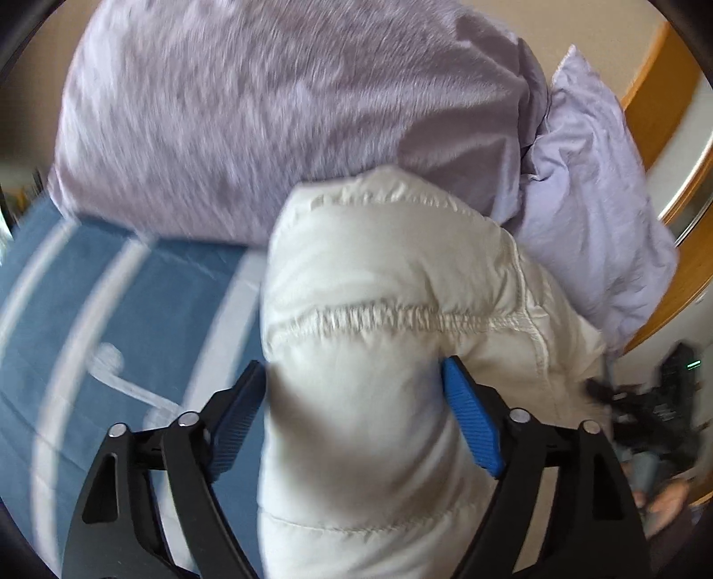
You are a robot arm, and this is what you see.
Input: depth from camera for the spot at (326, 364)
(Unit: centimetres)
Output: Around 10.3 centimetres.
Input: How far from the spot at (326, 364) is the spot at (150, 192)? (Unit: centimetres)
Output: Straight line: 21.2 centimetres.
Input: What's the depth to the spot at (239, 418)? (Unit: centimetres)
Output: Maybe 8.0 centimetres.
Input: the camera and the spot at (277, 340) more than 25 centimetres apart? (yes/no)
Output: no
